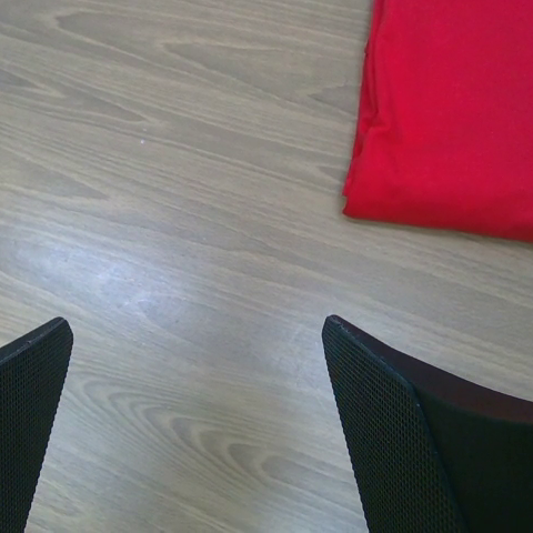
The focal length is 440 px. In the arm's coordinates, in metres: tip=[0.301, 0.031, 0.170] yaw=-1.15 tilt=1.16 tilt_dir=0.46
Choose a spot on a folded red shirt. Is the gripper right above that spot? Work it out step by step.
Folded red shirt: pixel (470, 111)
Going straight down, the gripper lands at: (226, 361)
Gap right in the image ≈ 0.174 m
Gap up in the image ≈ 0.163 m
Image right, in the arm's axes = (cos(yaw), sin(yaw)) = (cos(-1.15), sin(-1.15)) = (0.408, -0.913)
Image up, in the arm's axes = (-sin(yaw), cos(yaw)) = (0.913, 0.408)
Move = gap right * image right + gap up * image up = 0.174 * (0.408, -0.913) + 0.163 * (0.913, 0.408) = (0.220, -0.092) m
New position = tip + move = (0.301, 0.031) + (0.220, -0.092) = (0.521, -0.061) m
Distance to move = sqrt(0.220^2 + (-0.092)^2) = 0.238 m
Lined up (within 0.02 m)? 0.238 >= 0.02, so no
